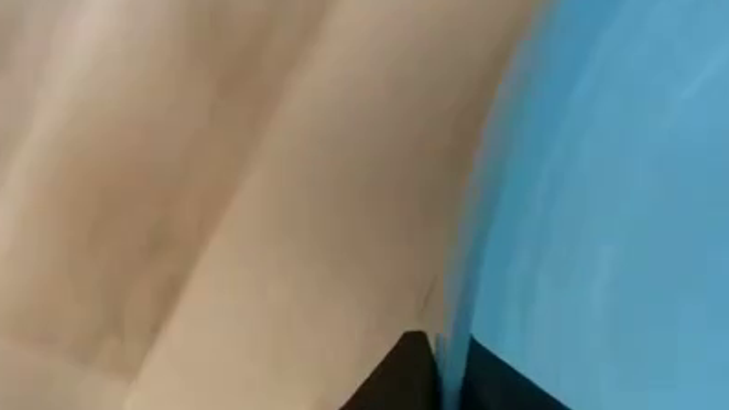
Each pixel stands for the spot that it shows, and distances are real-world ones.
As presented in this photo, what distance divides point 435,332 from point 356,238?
0.114 ft

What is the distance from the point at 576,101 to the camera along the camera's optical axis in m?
0.138

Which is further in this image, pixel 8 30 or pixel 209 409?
pixel 209 409

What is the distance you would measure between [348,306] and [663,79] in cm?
9.5

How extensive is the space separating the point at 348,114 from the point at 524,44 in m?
0.046

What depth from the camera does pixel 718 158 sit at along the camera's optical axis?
0.486 feet

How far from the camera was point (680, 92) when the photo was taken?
0.144 metres

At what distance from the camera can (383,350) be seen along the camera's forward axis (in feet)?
0.509

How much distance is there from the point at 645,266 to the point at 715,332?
0.031m

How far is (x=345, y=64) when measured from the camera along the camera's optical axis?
139 mm

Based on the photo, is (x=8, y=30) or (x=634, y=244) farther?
(x=634, y=244)

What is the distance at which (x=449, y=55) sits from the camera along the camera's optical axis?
0.143m

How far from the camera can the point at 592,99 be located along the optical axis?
138 millimetres

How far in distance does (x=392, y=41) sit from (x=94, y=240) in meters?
0.082

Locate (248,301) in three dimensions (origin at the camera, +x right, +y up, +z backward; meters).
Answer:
(-0.028, -0.024, -0.146)

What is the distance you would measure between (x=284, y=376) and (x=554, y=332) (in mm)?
69

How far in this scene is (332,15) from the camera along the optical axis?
13.7 cm

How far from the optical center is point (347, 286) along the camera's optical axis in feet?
0.492

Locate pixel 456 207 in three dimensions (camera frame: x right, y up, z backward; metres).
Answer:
(0.024, -0.001, -0.151)

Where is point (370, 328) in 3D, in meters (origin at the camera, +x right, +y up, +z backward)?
(0.002, -0.032, -0.153)
